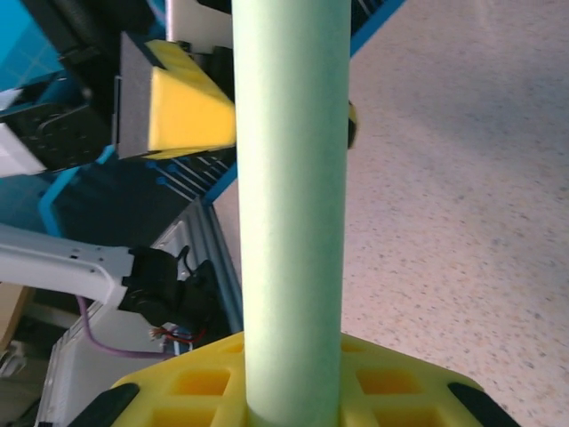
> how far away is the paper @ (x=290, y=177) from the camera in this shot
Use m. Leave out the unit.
0.050
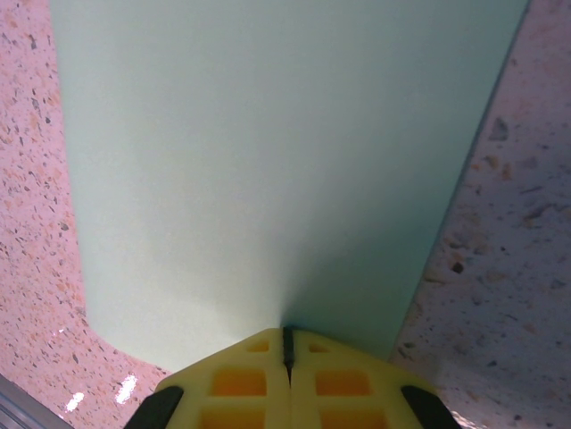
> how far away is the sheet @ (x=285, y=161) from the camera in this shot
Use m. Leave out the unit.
0.074
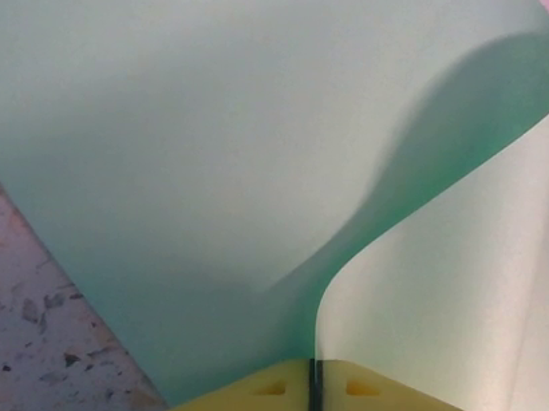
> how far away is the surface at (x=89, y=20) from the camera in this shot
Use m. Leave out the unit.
0.080
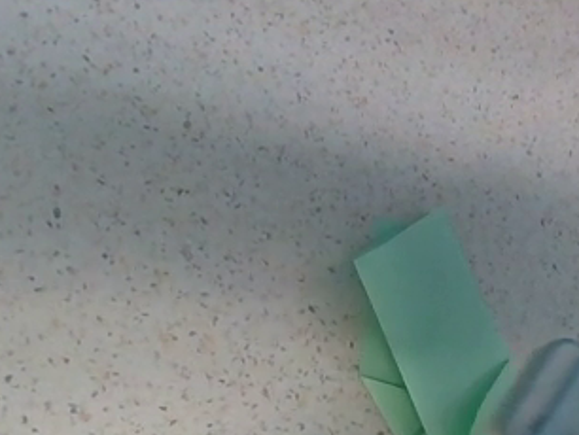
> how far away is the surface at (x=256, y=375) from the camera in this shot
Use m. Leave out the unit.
0.366
